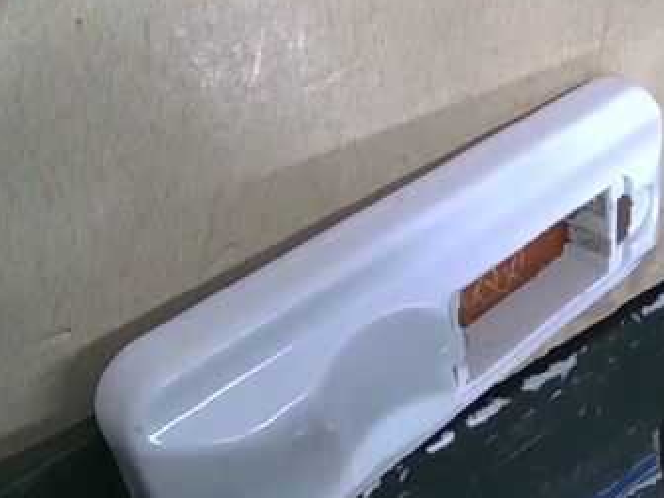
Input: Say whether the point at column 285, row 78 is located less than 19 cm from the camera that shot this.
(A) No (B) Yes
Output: B
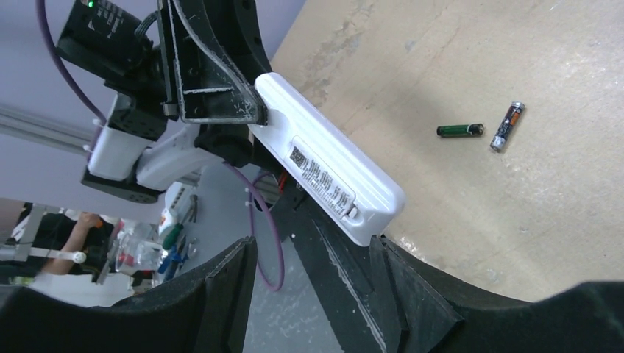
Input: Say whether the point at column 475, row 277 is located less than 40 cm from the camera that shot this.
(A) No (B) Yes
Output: B
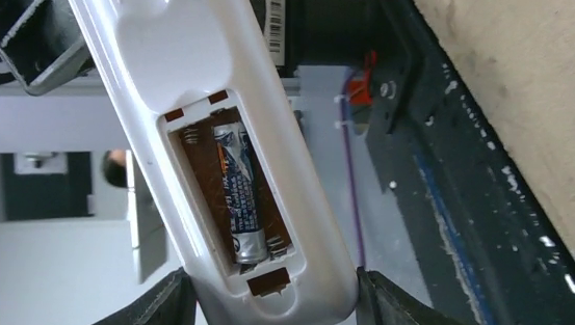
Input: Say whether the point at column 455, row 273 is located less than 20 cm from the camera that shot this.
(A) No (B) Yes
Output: A
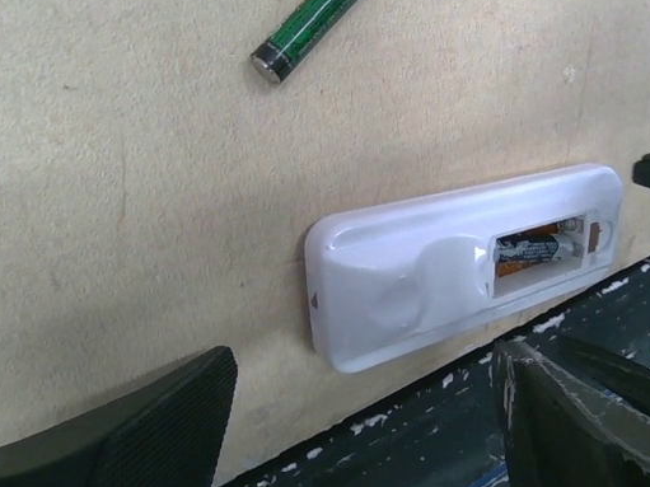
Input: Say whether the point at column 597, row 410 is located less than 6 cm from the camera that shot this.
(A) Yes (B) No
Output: B
